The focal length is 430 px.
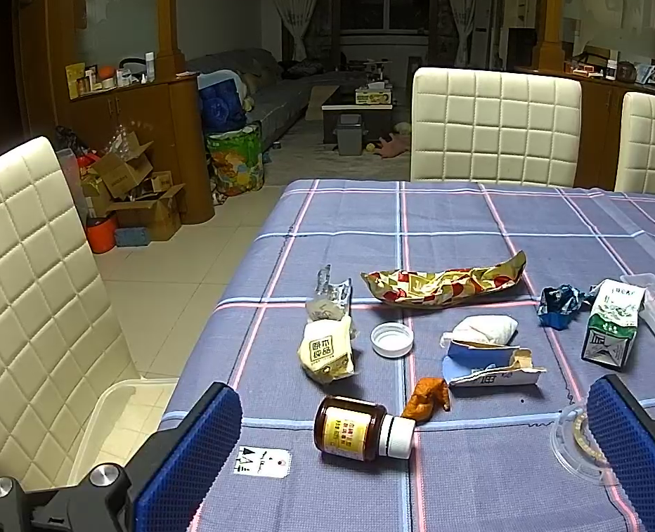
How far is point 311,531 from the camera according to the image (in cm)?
25.4

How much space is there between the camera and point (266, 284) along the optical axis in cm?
52.1

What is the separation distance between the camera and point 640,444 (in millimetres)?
69

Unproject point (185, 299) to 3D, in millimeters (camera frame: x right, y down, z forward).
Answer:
(-649, 150, 1881)

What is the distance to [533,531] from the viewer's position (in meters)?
0.228

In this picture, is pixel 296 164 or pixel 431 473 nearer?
pixel 431 473

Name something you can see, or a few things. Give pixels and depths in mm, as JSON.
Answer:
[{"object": "floor", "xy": [159, 277], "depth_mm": 2053}, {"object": "green milk carton", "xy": [613, 324], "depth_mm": 346}, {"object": "white cap", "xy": [391, 339], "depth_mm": 411}, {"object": "yellow wrapper", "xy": [327, 350], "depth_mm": 370}, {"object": "brown pill bottle", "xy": [362, 429], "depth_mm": 284}, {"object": "long patterned wrapper", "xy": [446, 283], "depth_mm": 444}]

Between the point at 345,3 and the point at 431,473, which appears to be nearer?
the point at 431,473

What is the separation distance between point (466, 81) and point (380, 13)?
5122mm

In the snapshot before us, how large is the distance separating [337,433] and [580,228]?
52.3 centimetres

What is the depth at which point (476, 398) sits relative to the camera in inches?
13.42

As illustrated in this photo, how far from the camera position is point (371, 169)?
3.151 m

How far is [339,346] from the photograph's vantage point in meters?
0.364

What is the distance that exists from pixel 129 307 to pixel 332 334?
5.736 feet

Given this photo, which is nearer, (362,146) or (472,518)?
(472,518)

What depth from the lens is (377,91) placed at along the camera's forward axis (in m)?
3.401

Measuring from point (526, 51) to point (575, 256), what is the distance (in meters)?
4.101

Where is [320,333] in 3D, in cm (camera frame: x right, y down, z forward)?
(-0.7, 6.1, 38.8)
